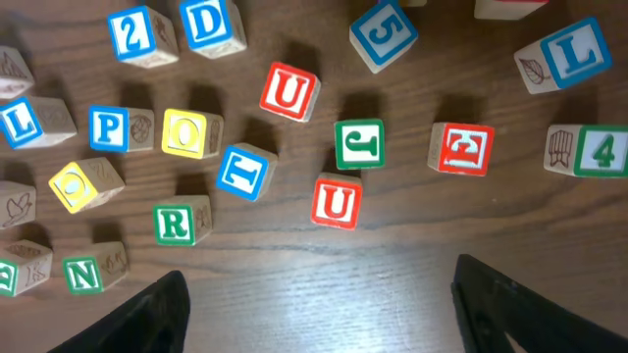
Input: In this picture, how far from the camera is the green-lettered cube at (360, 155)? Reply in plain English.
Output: Somewhere near 201 mm.
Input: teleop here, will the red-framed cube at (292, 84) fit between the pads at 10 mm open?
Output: No
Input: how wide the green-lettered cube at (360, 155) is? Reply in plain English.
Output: About 30 mm.
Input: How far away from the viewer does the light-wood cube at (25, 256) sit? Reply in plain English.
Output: I'd estimate 258 mm.
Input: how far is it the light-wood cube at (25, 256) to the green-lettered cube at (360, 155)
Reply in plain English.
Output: It's about 283 mm.
